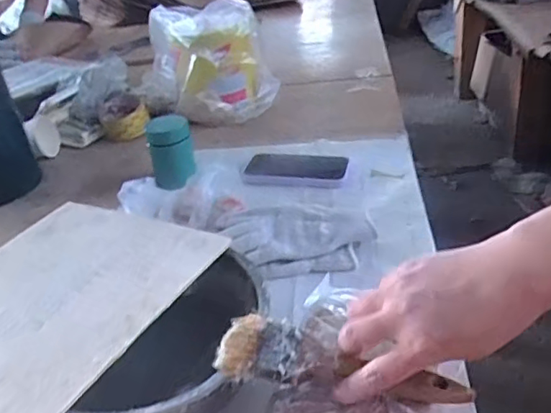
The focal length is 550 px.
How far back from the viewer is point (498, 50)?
223.0cm

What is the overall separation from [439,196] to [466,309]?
63.67 inches

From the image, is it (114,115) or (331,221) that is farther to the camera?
(114,115)

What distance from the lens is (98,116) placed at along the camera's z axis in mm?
1003

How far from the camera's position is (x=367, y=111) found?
1006 millimetres

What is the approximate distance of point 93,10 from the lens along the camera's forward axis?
1944mm

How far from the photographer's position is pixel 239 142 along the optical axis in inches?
36.82

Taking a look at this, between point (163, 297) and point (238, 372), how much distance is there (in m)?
0.108

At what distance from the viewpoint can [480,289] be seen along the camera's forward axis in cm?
35.2

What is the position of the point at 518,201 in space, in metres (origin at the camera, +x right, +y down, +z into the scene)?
(0.829, -0.018, 1.902)

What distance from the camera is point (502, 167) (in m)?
2.004

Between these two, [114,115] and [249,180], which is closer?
[249,180]

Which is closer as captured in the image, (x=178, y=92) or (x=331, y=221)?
(x=331, y=221)

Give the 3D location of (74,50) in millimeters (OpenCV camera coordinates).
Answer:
(-577, -449, 1548)

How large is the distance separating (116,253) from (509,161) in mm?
1785

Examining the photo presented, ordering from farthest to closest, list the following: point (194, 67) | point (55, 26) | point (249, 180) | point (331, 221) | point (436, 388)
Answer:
point (55, 26) > point (194, 67) > point (249, 180) > point (331, 221) > point (436, 388)

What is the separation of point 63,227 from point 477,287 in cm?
42.6

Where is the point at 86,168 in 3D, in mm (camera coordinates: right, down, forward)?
(-315, -64, 898)

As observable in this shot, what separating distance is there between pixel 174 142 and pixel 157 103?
0.328 meters

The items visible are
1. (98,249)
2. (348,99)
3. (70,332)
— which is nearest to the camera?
(70,332)

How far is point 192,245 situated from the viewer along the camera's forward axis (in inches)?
20.25

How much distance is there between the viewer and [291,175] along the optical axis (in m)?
0.767

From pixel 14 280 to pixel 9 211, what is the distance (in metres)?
0.352
